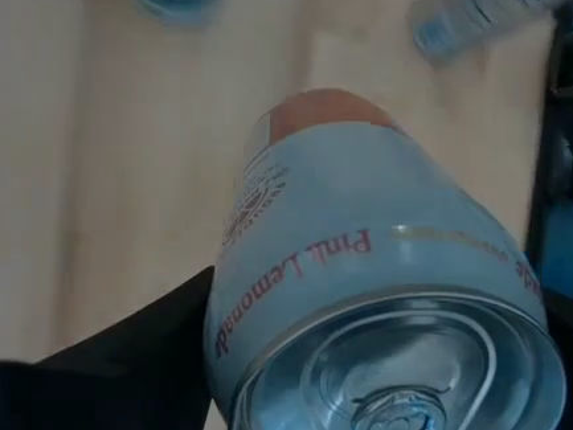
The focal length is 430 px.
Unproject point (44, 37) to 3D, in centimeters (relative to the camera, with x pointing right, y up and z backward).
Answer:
(-13.9, 10.3, -26.4)

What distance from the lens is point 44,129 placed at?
266 mm

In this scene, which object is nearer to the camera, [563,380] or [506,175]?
[563,380]

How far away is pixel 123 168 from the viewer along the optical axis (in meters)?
0.276

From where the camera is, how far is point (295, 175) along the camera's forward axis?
0.281 ft

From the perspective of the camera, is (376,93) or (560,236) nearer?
(376,93)

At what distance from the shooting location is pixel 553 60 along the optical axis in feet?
1.055

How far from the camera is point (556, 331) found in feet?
0.241

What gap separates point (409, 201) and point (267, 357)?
34 millimetres

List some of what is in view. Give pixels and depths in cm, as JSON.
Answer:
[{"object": "pale pink-bottomed lemonade can", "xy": [367, 294], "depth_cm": 6.0}]

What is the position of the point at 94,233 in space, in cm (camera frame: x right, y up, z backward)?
(-11.6, -1.1, -27.4)

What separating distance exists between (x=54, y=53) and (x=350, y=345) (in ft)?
0.890

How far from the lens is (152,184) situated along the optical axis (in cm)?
27.9

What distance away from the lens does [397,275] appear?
0.061 metres

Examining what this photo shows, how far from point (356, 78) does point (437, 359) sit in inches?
10.40

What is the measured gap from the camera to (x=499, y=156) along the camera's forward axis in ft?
1.079

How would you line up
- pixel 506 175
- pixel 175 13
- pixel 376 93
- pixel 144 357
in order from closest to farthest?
pixel 144 357
pixel 175 13
pixel 376 93
pixel 506 175

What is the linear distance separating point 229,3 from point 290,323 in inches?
10.65
